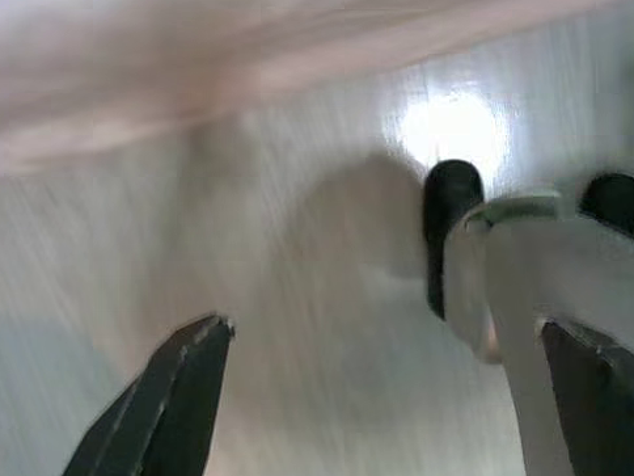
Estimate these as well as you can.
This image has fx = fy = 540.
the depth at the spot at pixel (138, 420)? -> 7.6 centimeters
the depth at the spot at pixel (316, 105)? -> 59.9 centimeters
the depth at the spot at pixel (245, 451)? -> 70.8 centimeters
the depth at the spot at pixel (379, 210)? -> 62.4 centimeters
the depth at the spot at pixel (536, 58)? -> 56.2 centimeters
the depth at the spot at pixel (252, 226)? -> 63.5 centimeters
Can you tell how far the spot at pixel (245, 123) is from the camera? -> 60.7 centimeters
